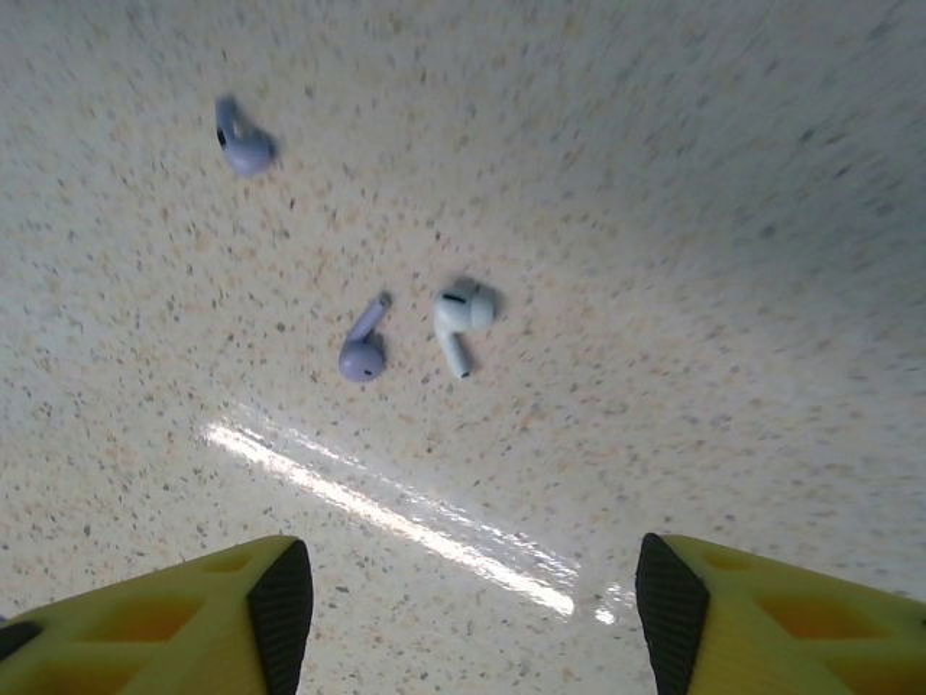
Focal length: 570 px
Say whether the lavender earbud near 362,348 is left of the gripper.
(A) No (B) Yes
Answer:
B
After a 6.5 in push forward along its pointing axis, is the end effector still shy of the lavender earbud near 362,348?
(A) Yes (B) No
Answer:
B
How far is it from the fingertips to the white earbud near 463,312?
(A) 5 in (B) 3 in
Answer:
A
